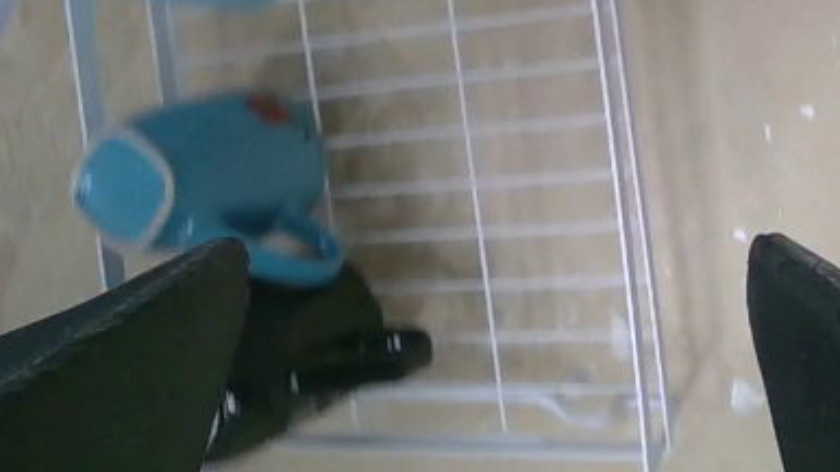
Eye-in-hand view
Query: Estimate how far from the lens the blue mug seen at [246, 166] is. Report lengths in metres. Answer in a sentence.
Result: From the lens, the blue mug seen at [246, 166] is about 0.392 m away.
